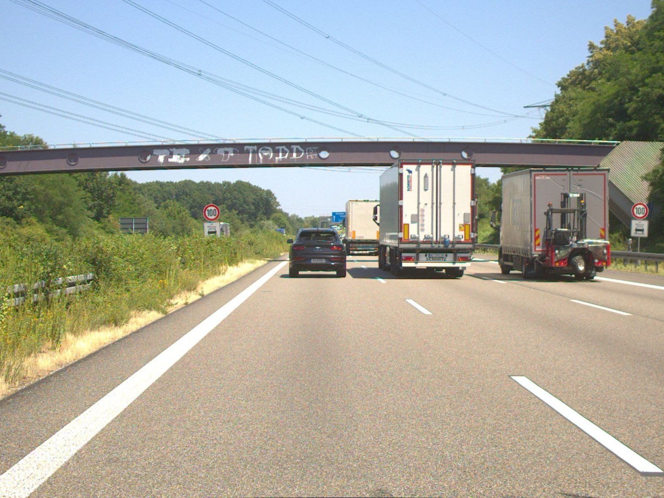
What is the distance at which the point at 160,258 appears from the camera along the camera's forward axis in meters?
31.6

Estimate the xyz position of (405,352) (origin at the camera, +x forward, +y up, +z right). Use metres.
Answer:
(17.82, -1.29, 0.92)

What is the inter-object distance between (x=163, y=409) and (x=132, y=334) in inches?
349

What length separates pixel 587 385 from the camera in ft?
46.6

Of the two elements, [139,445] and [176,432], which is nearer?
[139,445]

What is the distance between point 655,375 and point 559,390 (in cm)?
197

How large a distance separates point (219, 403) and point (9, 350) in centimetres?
276

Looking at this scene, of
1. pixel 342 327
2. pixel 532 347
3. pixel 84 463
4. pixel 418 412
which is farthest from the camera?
pixel 342 327

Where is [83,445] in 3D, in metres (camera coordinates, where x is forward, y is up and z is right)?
(10.07, -1.38, -1.76)

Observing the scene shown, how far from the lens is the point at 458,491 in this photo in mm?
8273

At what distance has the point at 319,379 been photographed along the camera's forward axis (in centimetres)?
1460

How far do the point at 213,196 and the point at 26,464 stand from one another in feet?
176

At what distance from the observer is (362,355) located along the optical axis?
685 inches

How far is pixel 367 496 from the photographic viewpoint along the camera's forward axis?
323 inches

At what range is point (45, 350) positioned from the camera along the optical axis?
661 inches

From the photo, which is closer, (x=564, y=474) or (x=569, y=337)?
(x=564, y=474)

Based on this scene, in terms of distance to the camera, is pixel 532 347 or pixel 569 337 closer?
pixel 532 347

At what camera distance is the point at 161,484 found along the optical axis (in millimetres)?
8517

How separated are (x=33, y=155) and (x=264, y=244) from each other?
14.1m

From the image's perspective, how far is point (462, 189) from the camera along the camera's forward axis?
46805 mm

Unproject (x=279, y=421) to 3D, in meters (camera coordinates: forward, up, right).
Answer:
(11.35, -1.36, -0.42)

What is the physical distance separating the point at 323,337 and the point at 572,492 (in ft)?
39.9

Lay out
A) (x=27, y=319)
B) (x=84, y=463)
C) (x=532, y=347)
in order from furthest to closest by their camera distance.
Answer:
(x=532, y=347)
(x=27, y=319)
(x=84, y=463)
